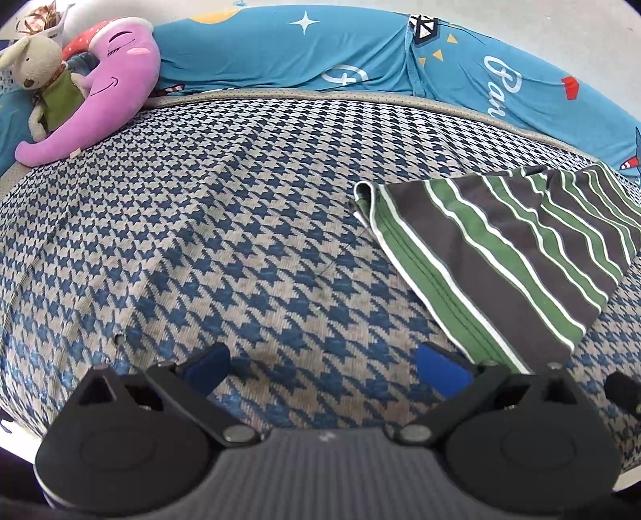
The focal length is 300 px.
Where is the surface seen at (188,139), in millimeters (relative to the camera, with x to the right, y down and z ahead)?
(-178, -174, 325)

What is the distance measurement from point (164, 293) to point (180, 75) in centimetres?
49.6

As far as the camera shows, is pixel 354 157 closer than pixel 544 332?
No

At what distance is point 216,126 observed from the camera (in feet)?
1.13

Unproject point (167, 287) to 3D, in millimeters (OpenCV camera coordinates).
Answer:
(-106, 8, 179)

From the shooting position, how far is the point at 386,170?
290 millimetres

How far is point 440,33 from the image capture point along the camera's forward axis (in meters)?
0.36

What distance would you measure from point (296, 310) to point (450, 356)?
9.4cm

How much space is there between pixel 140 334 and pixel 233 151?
224 millimetres

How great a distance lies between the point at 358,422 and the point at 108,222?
26.8 centimetres

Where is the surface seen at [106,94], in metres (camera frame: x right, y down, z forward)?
(-0.327, -0.269, 0.289)

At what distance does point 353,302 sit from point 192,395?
124mm

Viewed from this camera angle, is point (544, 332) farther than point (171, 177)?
No

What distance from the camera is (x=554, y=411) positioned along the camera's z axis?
54 mm

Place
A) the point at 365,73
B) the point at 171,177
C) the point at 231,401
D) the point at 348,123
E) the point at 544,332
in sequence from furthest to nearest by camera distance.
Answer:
the point at 365,73 → the point at 348,123 → the point at 171,177 → the point at 544,332 → the point at 231,401

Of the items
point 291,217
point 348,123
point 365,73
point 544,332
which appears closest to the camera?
point 544,332

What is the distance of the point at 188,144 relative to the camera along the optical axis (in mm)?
317

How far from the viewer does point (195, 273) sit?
0.19m

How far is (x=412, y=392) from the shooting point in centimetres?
14.6

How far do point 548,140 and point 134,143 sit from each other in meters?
0.71

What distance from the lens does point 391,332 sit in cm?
16.9

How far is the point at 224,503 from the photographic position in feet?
0.13

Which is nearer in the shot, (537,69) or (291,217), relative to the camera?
(291,217)
